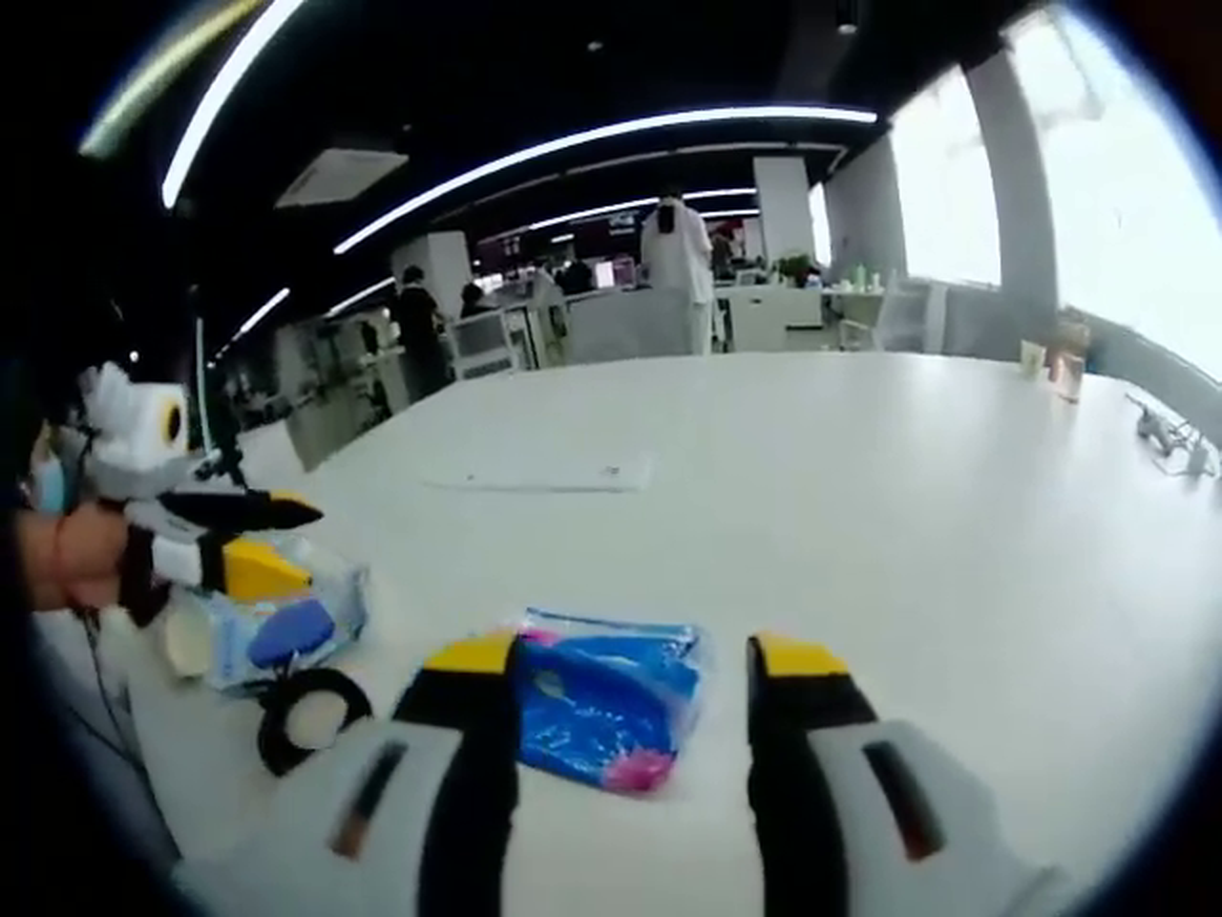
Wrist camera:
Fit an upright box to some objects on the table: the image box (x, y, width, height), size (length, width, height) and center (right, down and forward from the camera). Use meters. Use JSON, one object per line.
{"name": "blue plastic packet", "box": [516, 609, 192, 184], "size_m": [0.129, 0.110, 0.035], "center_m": [-0.016, 0.124, 0.198]}

